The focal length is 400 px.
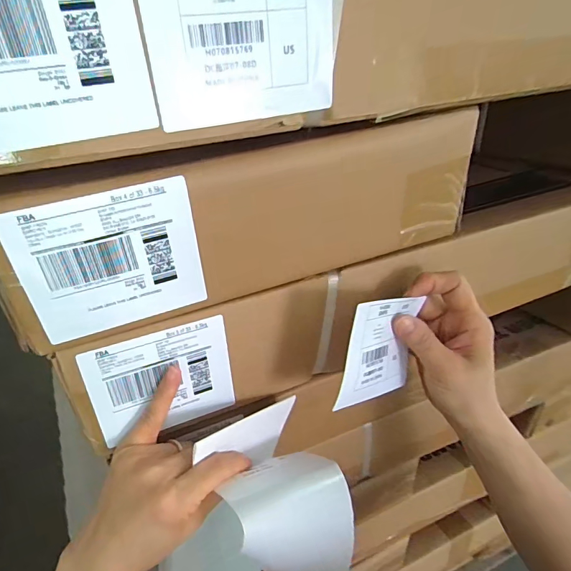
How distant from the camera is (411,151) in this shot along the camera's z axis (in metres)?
0.296

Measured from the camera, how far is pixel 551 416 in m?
0.626

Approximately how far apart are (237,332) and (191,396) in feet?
0.192

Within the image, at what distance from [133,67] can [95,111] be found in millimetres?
26

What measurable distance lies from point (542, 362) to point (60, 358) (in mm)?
542

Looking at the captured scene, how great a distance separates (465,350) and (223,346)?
0.596 feet

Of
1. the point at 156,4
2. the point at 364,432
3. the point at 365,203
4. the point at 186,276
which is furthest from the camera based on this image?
the point at 364,432

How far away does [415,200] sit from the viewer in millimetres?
312

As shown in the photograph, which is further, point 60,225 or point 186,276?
point 186,276

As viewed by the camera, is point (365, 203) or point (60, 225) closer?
point (60, 225)

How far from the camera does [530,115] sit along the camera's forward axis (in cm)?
55.3

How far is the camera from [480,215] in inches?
25.55

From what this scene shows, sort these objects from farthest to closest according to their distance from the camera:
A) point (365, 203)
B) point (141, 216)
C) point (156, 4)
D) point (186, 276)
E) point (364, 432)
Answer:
point (364, 432), point (365, 203), point (186, 276), point (141, 216), point (156, 4)

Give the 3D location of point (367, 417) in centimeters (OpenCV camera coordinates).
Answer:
(8.3, 14.0, 41.9)

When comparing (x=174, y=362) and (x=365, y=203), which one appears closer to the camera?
(x=174, y=362)

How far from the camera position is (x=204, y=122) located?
8.51 inches

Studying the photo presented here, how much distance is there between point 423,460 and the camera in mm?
601

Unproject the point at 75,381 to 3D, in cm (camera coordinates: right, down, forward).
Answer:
(-13.6, 6.2, 24.0)

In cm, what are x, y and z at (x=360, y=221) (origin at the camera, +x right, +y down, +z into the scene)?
(5.1, -4.3, 30.4)

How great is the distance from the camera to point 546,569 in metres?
0.347

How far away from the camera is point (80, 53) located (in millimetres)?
183

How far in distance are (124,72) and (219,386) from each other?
202 mm

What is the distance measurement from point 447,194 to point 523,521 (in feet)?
0.923
